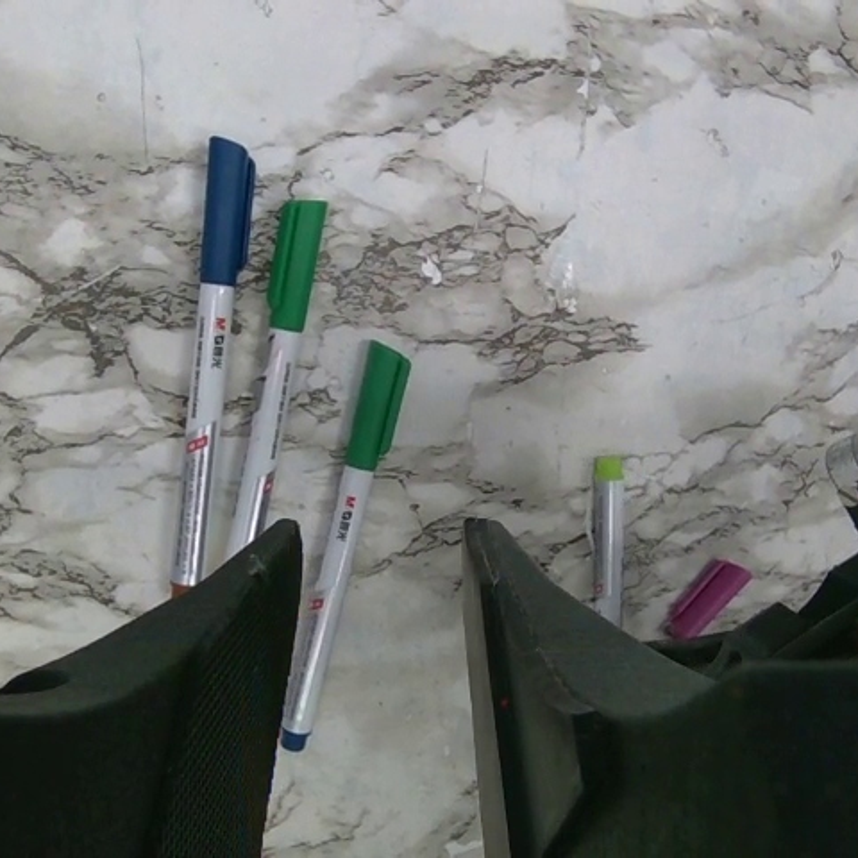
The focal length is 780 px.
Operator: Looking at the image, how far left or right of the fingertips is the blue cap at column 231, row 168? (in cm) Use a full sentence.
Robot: Compared with the fingertips, the blue cap at column 231, row 168 sits off to the side by 4.6 cm to the left.
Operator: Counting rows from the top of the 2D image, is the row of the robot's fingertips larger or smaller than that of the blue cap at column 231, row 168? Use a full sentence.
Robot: The row number is larger for the robot's fingertips.
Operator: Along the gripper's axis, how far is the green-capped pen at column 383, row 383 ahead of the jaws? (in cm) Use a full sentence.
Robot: Along the tool axis, the green-capped pen at column 383, row 383 sits beyond the tool tip by 9.4 cm.
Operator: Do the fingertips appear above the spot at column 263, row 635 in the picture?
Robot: Yes.
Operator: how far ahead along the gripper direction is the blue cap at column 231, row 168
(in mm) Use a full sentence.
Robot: For the fingertips to be even with the blue cap at column 231, row 168, the arm must advance 122 mm.
